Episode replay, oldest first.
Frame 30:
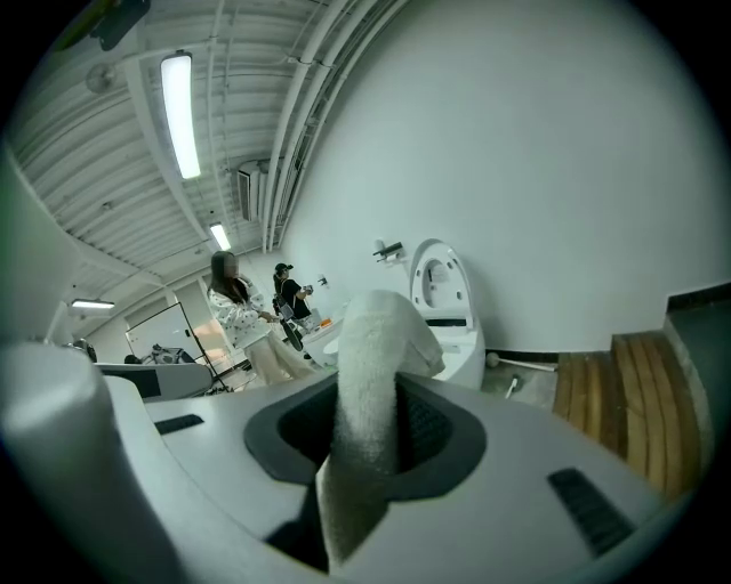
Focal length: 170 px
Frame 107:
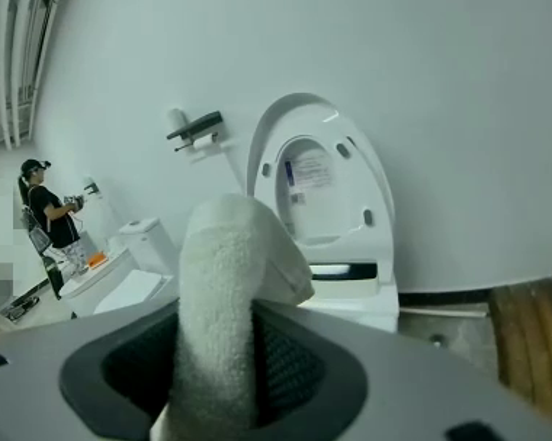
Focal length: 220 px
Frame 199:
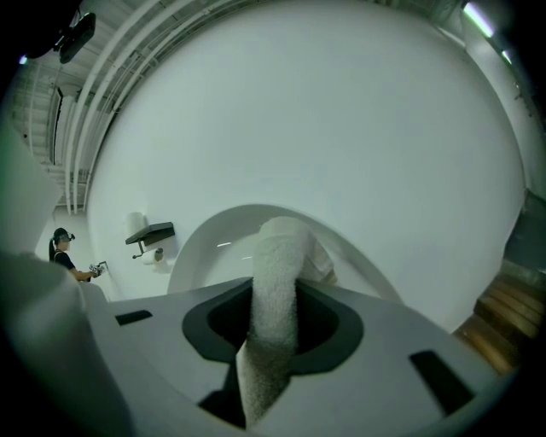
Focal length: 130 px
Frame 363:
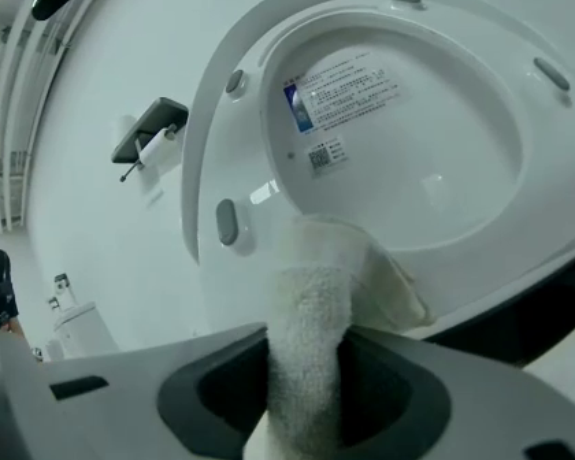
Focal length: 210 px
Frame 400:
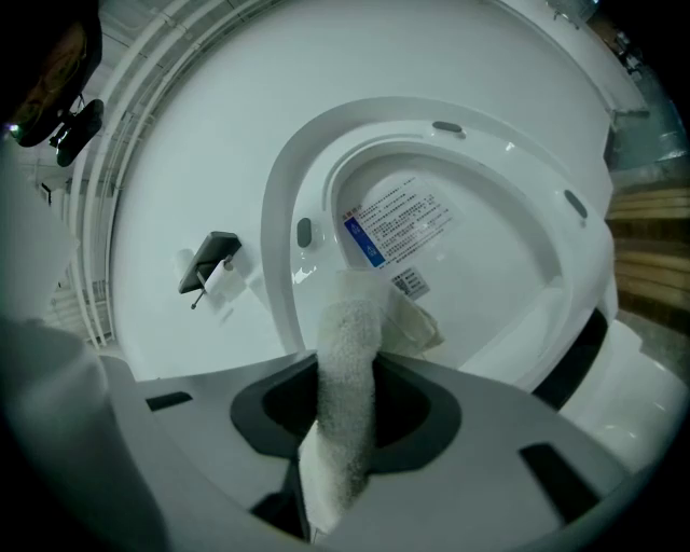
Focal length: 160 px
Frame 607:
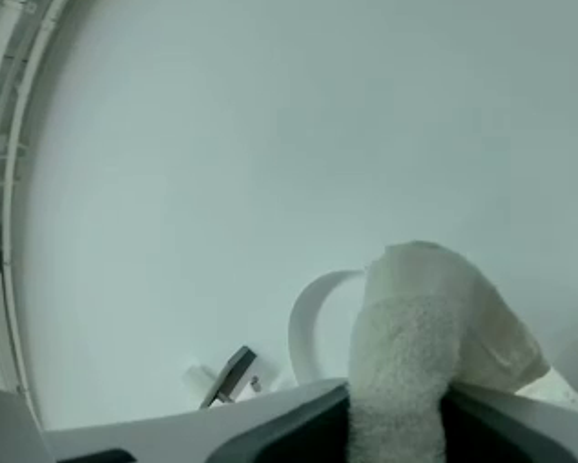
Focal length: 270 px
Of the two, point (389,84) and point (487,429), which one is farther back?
Point (389,84)
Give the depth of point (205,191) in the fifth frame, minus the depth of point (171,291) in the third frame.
0.293 m
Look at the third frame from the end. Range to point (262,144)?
0.175 m
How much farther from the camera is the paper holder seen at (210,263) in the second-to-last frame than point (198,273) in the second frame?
0.343 m
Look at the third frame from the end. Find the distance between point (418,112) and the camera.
0.184 m
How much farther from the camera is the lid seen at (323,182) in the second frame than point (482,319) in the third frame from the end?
0.550 m
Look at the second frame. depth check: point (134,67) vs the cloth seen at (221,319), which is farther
Point (134,67)
